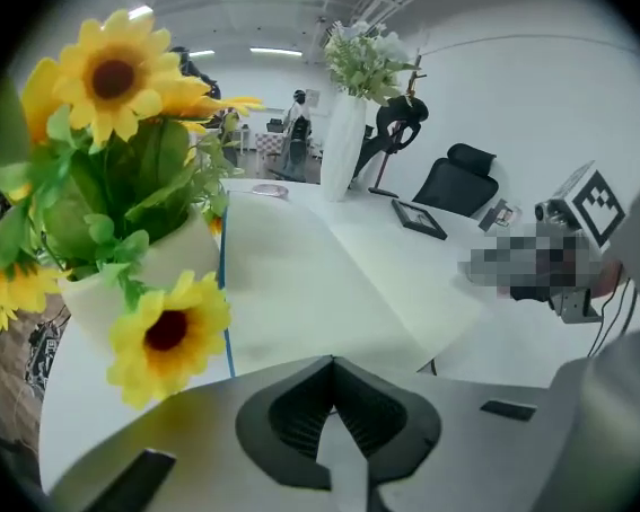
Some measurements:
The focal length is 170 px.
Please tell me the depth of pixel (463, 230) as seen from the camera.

about 17.1 inches

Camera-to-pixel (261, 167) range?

about 132.4 inches

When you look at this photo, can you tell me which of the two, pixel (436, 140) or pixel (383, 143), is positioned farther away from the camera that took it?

pixel (436, 140)

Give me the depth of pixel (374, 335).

about 5.1 inches

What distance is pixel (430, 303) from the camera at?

about 6.7 inches

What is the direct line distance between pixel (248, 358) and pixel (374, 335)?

about 3.9 inches

